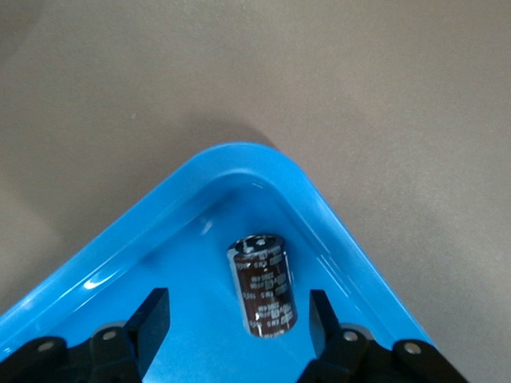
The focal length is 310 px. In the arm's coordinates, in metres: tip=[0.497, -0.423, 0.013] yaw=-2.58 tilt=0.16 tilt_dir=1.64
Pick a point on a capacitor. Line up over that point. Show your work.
Capacitor: at (258, 257)
Spot straight below the gripper: (238, 311)
Gap right in the picture ≈ 0.012 m
Gap up in the picture ≈ 0.035 m
Picture right, in the arm's axes = (cos(yaw), sin(yaw)) = (cos(-2.58), sin(-2.58)) = (-0.846, -0.533)
Picture up, in the arm's axes = (-sin(yaw), cos(yaw)) = (0.533, -0.846)
Move = gap right * picture right + gap up * picture up = 0.012 * (-0.846, -0.533) + 0.035 * (0.533, -0.846) = (0.009, -0.036) m
Goal = tip + move = (0.497, -0.423) + (0.009, -0.036) = (0.506, -0.459) m
Length of the move = sqrt(0.009^2 + (-0.036)^2) = 0.037 m
Already lined up (within 0.02 m)? 0.037 >= 0.02, so no
